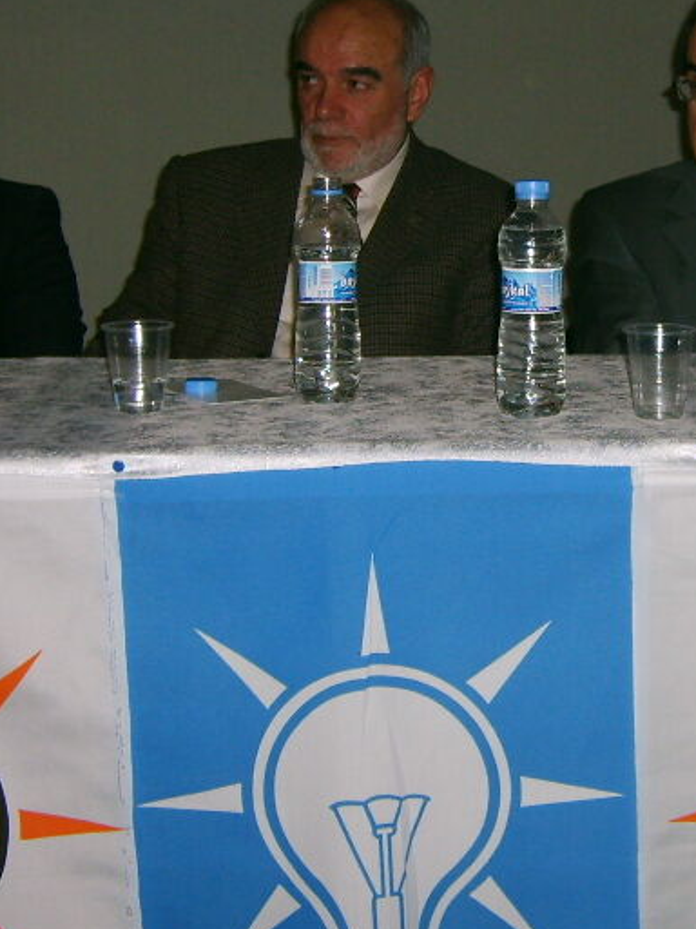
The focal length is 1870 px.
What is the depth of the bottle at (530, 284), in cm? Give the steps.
Edge pixels: (530, 179), (530, 416)
Real size ≈ 21.8 cm
Apparent size = 416 - 179 = 237 px
Distance = focal length * real size / apparent size = 1870 * 21.8 / 237 = 172.0 cm
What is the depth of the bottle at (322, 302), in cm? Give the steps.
Edge pixels: (325, 174), (325, 402)
Real size ≈ 21.9 cm
Apparent size = 402 - 174 = 228 px
Distance = focal length * real size / apparent size = 1870 * 21.9 / 228 = 179.6 cm
